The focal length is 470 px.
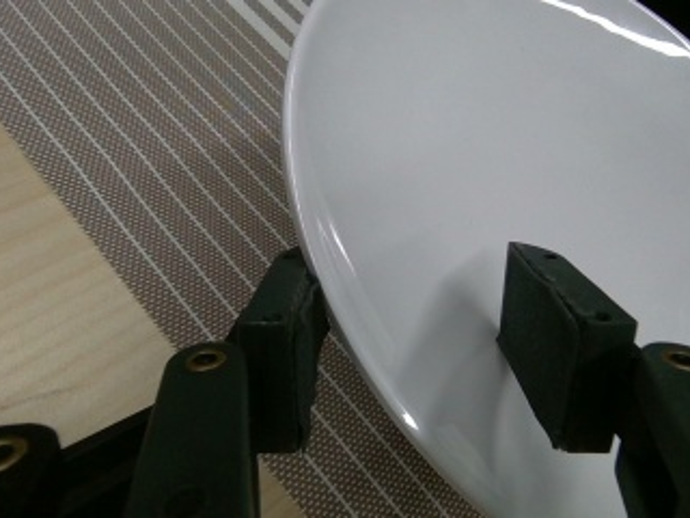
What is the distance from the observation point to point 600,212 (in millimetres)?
141

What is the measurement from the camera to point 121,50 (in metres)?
0.249

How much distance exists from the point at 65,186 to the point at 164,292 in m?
0.061

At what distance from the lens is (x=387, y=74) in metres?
0.118

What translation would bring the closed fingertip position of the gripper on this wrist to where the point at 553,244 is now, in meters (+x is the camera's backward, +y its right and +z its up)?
(-0.012, 0.040, 0.011)

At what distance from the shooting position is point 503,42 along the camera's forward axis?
15.5cm

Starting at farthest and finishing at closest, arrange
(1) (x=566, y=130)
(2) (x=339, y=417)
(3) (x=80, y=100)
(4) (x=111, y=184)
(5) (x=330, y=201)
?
1. (3) (x=80, y=100)
2. (4) (x=111, y=184)
3. (2) (x=339, y=417)
4. (1) (x=566, y=130)
5. (5) (x=330, y=201)

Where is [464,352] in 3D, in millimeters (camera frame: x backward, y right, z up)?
(-92, 24, -19)

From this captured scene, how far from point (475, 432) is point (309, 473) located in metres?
0.098

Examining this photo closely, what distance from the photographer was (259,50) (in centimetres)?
28.6

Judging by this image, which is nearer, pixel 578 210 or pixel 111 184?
pixel 578 210

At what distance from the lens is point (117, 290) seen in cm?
17.9

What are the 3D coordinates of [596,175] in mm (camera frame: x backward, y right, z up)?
(-148, 83, 27)

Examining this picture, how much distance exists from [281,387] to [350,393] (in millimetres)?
115

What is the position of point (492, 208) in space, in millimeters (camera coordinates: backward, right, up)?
(-119, 38, 13)

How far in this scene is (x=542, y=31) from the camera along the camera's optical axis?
0.163 m

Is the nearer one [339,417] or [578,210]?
[578,210]

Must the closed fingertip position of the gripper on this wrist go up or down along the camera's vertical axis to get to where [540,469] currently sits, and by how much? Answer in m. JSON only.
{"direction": "down", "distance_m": 0.030}

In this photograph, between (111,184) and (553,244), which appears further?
(111,184)

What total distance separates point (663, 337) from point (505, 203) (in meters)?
0.056

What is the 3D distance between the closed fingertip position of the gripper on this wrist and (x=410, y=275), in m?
0.017

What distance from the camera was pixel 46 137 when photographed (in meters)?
0.206

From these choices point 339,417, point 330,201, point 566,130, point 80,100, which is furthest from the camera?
point 80,100

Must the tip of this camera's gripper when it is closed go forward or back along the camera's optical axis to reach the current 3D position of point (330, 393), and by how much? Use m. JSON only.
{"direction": "forward", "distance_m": 0.068}

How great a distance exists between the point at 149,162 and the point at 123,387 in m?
0.102

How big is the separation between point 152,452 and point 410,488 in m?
0.140

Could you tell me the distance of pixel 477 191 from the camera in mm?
119
